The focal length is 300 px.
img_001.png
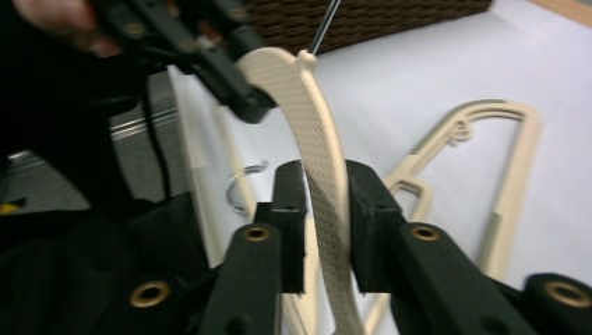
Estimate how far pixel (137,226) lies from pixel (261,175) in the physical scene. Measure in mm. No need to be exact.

198 millimeters

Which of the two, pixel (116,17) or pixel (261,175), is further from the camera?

Pixel (261,175)

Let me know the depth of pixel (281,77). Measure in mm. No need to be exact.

104 millimeters

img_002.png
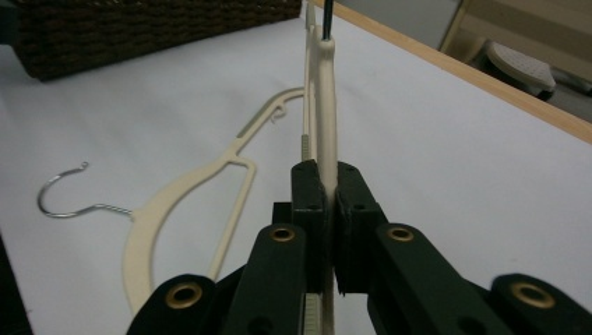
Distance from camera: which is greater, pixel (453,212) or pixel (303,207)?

Pixel (453,212)

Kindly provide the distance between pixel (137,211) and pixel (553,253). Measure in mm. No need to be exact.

325 millimeters

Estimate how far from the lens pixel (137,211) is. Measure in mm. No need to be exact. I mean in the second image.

226 millimeters

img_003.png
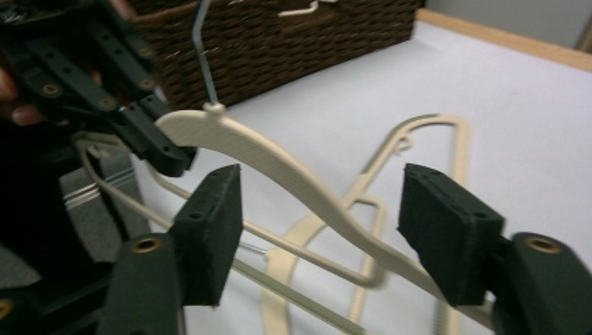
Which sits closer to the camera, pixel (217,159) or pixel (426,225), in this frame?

Pixel (426,225)

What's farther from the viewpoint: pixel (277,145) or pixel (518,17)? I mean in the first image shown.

Pixel (518,17)

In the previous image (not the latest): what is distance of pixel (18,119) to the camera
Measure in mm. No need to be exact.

281 millimeters

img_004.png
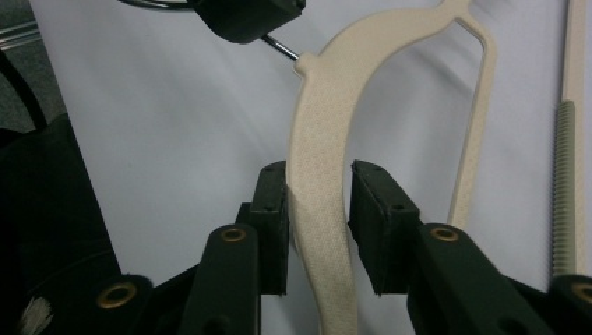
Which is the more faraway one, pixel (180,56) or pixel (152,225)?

Pixel (180,56)

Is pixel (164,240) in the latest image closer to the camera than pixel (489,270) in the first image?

Yes

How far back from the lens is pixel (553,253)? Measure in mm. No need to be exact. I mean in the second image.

238 millimeters

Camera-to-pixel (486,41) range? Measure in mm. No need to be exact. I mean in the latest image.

162 millimeters

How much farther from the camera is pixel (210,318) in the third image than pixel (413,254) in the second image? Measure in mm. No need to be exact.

137 millimeters

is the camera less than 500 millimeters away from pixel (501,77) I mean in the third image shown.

Yes

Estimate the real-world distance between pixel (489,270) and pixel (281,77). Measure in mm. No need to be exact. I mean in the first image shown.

188 millimeters

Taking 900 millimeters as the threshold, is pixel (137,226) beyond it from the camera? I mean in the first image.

No

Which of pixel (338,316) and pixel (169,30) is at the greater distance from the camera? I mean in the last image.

Pixel (169,30)

